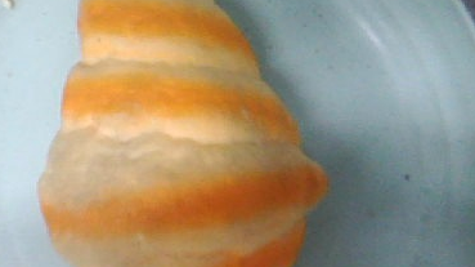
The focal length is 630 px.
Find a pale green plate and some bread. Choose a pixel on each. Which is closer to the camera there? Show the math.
Pale green plate: pixel (371, 49), depth ≈ 21.1 cm
Bread: pixel (180, 185), depth ≈ 16.0 cm
Comparison: 16.0 < 21.1
Closer: bread
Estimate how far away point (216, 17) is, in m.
0.184
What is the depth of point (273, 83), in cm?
21.1
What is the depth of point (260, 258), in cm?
17.1
